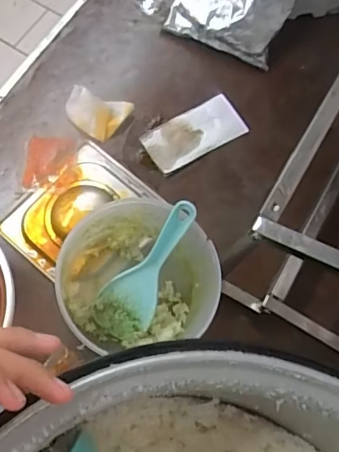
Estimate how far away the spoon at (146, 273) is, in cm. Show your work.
Edge pixels: (196, 209), (123, 305)
True size across the line of sight ≈ 13.7 cm
Size in pixels = √((196 − 123)² + (305 − 209)²) = 121 px
Focal length ≈ 490 px
Depth = focal length × true size ÷ size in pixels = 490 × 13.7 ÷ 121 = 55.5 cm
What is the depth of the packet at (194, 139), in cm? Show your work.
Edge pixels: (150, 157), (236, 111)
True size across the line of sight ≈ 13.7 cm
Size in pixels = √((236 − 150)² + (157 − 111)²) = 98 px
Depth = focal length × true size ÷ size in pixels = 490 × 13.7 ÷ 98 = 68.5 cm
